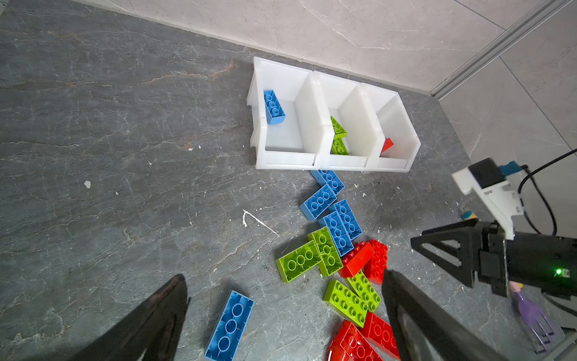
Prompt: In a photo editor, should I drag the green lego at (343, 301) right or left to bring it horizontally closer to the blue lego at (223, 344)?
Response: left

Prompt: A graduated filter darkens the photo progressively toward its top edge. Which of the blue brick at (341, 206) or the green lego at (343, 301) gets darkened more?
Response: the blue brick

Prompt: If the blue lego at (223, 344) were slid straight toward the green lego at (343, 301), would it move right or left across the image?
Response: right

